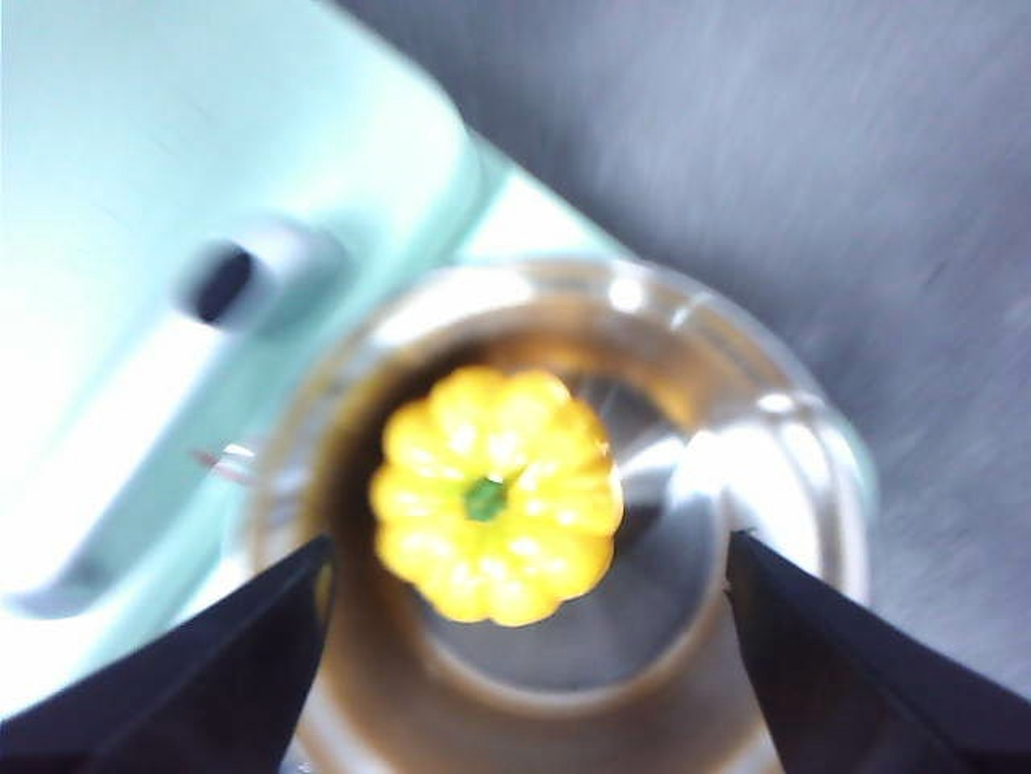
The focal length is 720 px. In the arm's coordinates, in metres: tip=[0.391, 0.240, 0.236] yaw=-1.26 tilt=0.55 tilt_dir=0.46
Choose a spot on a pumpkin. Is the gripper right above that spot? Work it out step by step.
Pumpkin: pixel (495, 513)
Spot straight below the gripper: (556, 538)
Offset right in the picture ~ -0.018 m
Offset up in the picture ~ 0.007 m
Picture right, in the arm's axes = (cos(yaw), sin(yaw)) = (cos(-1.26), sin(-1.26)) = (0.306, -0.952)
Picture up, in the arm's axes = (-sin(yaw), cos(yaw)) = (0.952, 0.306)
Move = offset right * picture right + offset up * picture up = -0.018 * (0.306, -0.952) + 0.007 * (0.952, 0.306) = (0.001, 0.019) m
Goal = tip + move = (0.391, 0.240) + (0.001, 0.019) = (0.392, 0.259) m
Distance to move = sqrt(0.001**2 + 0.019**2) = 0.019 m
Lined up (within 0.02 m)? 0.019 < 0.02, so yes
